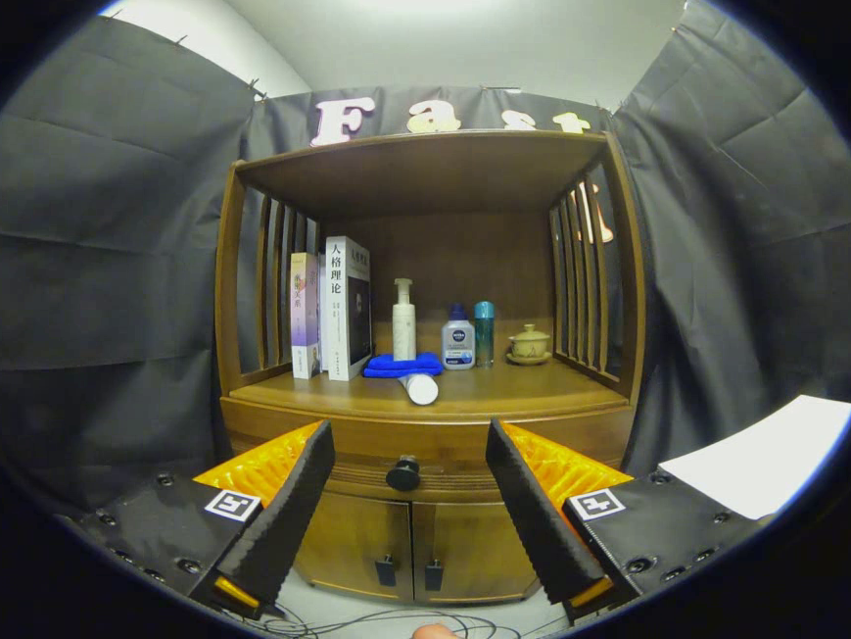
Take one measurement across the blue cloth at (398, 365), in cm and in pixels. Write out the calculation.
Actual size ≈ 12.8 cm
Edges: (366, 367), (440, 363)
Apparent size = sqrt((440 - 366)^2 + (367 - 363)^2) = 74 px
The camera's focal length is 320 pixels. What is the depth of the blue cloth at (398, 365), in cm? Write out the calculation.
Depth = focal length * actual size / apparent size = 320 * 12.8 / 74 = 55.4 cm
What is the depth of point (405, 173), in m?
0.485
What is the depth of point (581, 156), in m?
0.394
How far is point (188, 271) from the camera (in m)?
0.829
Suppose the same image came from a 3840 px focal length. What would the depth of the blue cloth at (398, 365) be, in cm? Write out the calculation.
Depth = focal length * actual size / apparent size = 3840 * 12.8 / 74 = 664.2 cm
